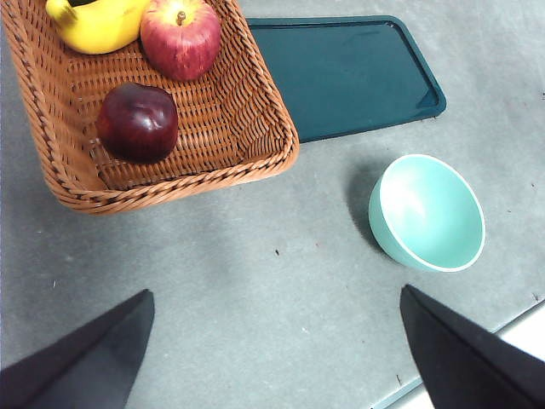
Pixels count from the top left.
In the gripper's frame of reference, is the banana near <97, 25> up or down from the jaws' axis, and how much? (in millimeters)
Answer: up by 97
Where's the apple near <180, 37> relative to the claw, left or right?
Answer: left
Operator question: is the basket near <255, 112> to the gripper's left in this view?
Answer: Yes
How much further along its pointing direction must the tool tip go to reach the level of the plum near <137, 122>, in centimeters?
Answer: 18.6
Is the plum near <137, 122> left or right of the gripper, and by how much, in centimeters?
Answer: left by 10.6
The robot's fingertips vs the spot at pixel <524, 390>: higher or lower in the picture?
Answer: Higher
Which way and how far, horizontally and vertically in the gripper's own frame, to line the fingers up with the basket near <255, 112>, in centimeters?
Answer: left by 2.3, then up by 2.6
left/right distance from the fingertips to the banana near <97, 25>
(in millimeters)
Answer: left by 148
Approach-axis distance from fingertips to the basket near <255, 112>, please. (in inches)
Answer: 10.4
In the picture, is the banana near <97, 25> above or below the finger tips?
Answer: Above
